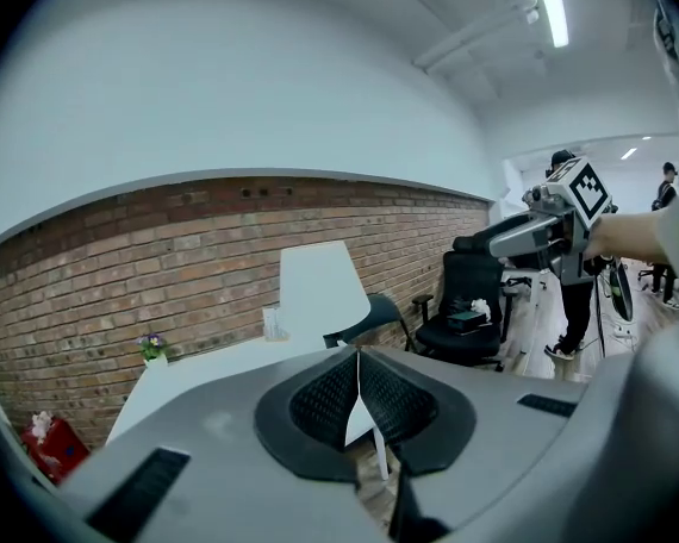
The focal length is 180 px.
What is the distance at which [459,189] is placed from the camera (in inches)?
52.57

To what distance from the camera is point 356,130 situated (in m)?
0.76

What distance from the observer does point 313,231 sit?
0.85 m

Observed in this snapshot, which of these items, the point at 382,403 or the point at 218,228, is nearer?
the point at 382,403

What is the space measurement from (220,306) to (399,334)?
110.2 centimetres

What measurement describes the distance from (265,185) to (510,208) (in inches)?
128.67

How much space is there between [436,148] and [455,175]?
0.34 metres

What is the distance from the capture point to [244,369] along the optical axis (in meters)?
0.53

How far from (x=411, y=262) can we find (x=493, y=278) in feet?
2.10

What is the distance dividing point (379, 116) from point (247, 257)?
1062 millimetres

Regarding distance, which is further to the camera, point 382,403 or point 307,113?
point 307,113

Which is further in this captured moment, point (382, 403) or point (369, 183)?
point (369, 183)

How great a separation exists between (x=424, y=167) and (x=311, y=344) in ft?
4.22

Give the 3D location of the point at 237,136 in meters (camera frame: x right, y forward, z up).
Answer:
(-0.382, 0.512, 0.485)

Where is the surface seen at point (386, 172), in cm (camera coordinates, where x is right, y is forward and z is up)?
(25.5, 88.2, 54.8)

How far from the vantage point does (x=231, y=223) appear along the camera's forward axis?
2.175ft

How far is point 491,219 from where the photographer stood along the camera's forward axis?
2.20m

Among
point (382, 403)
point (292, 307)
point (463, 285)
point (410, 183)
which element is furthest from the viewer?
point (463, 285)

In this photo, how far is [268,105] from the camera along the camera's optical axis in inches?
21.36

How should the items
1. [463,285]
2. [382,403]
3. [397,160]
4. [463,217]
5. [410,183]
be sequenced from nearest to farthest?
1. [382,403]
2. [397,160]
3. [410,183]
4. [463,285]
5. [463,217]

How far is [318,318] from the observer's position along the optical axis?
34.0 cm

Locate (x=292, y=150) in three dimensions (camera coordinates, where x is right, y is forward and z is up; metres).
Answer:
(-0.196, 0.624, 0.481)

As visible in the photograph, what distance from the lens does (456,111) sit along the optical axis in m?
1.37
